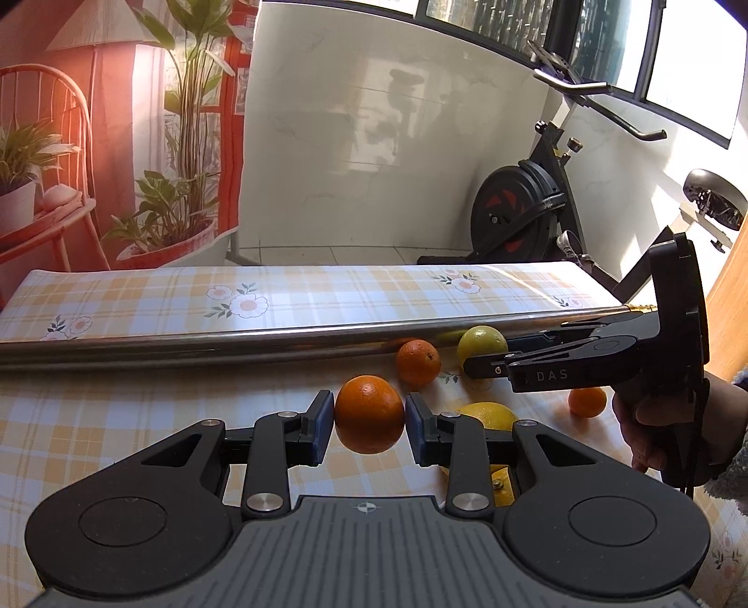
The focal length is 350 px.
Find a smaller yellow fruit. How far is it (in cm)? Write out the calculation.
Pixel: (479, 340)
Edge pixels: (456, 350), (502, 335)
Size in the image = sqrt((502 - 456)^2 + (350 - 335)^2) = 48 px
True size ≈ 4.3 cm
Depth = focal length * true size / size in the image = 350 * 4.3 / 48 = 31.4 cm
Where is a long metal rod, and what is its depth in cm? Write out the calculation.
Pixel: (364, 338)
Edge pixels: (314, 326), (315, 358)
Size in the image = sqrt((315 - 314)^2 + (358 - 326)^2) = 32 px
True size ≈ 2.6 cm
Depth = focal length * true size / size in the image = 350 * 2.6 / 32 = 28.4 cm
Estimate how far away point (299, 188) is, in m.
1.271
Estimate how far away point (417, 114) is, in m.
1.223
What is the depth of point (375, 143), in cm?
126.0
